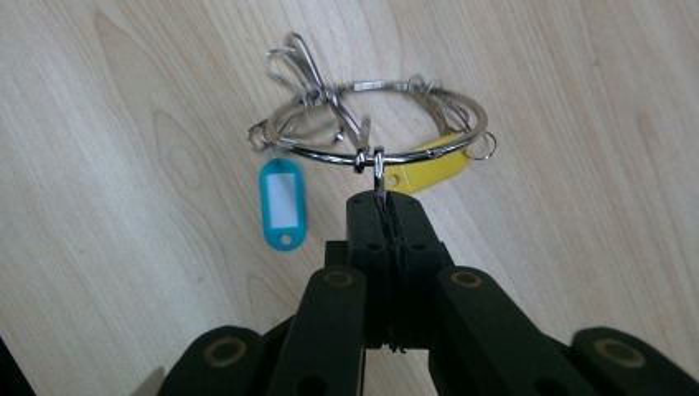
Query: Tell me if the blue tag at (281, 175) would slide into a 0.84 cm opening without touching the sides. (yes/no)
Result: No.
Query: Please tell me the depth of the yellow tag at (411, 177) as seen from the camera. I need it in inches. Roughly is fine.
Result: The distance between the lens and the yellow tag at (411, 177) is 7 in.
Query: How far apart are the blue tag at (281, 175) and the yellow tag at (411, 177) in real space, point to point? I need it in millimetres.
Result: A string stretched from the blue tag at (281, 175) to the yellow tag at (411, 177) would measure 65 mm.
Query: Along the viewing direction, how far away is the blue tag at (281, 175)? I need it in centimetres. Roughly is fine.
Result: The blue tag at (281, 175) appears at a camera distance of 18 cm.
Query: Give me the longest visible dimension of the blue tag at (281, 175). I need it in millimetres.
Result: The real-world length of the blue tag at (281, 175) comes to approximately 46 mm.
